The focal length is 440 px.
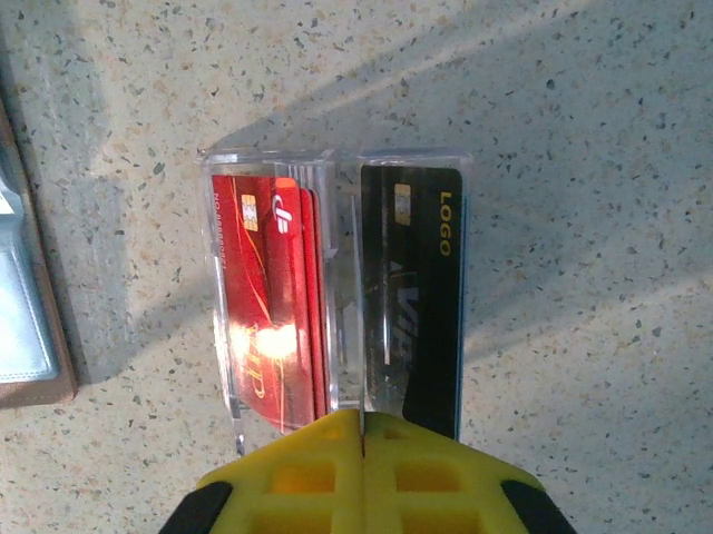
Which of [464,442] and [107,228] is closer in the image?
[107,228]

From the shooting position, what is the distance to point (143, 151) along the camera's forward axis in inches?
6.16

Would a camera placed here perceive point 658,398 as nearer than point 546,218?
No

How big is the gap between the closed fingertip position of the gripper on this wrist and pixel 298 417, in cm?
5.2

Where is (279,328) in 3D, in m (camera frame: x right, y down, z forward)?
(-0.024, 0.018, 0.134)

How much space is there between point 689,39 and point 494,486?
171 mm

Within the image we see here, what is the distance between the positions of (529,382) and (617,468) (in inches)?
2.53

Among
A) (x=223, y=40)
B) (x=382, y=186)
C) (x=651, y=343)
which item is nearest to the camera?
(x=382, y=186)

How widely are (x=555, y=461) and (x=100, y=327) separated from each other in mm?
204

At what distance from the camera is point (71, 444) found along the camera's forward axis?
0.19m

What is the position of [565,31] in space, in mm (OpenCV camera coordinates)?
(71, -83, 148)

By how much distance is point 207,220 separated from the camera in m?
0.16

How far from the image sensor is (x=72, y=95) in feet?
0.49

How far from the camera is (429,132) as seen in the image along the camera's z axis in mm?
156

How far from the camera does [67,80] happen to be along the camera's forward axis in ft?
0.49

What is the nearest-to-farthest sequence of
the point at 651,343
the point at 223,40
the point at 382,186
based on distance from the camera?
the point at 382,186 < the point at 223,40 < the point at 651,343

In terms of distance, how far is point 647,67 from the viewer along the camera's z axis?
5.97 inches

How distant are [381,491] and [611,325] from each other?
15.5cm

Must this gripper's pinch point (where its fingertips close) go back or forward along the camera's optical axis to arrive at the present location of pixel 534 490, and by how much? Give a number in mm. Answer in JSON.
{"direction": "back", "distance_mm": 33}

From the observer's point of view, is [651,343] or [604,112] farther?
[651,343]

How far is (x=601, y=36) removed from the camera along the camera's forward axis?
0.488 ft

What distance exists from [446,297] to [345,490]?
0.178ft

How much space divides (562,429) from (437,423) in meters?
0.11

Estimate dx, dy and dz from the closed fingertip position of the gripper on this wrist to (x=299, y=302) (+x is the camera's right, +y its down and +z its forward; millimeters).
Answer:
(-18, -26, 30)

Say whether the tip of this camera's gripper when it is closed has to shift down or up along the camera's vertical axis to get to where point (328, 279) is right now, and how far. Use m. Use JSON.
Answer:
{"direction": "up", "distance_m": 0.032}

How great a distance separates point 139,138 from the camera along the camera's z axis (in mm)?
155

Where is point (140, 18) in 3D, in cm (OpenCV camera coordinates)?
(-7.3, -8.5, 14.5)
